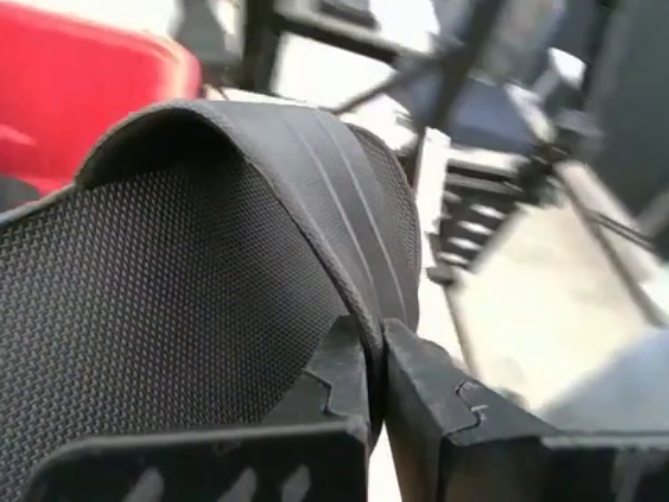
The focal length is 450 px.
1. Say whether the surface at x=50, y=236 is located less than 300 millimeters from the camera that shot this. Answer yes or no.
Yes
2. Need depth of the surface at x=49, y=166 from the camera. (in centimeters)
Around 52.4 centimeters
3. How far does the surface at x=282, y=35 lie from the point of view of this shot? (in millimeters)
Around 1016 millimeters
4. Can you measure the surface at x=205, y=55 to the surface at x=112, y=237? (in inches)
Around 21.2 inches
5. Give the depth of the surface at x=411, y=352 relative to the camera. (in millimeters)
Around 86 millimeters
